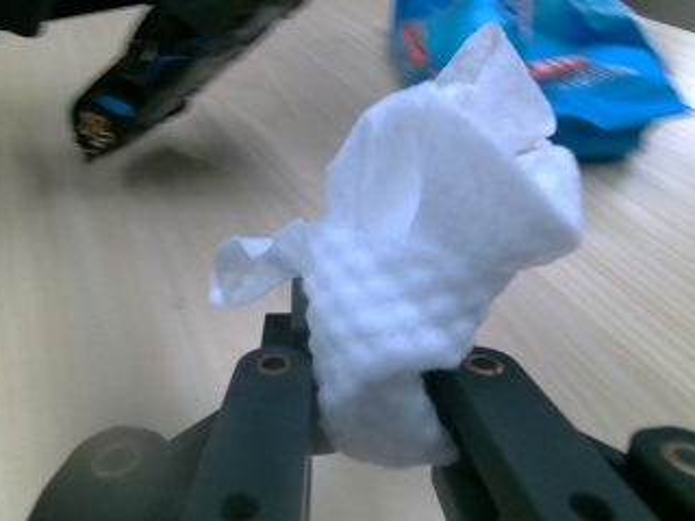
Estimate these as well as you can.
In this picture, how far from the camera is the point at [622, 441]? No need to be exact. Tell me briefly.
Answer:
Approximately 0.15 meters.
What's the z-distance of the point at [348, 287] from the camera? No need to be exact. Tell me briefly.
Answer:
It's 0.07 meters away.
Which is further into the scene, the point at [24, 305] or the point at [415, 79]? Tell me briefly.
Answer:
I think the point at [415, 79].
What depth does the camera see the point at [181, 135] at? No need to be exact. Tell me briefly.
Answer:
The point at [181, 135] sits about 0.28 meters away.
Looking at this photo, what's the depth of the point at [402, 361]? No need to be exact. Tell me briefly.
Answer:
Looks like 0.07 meters.
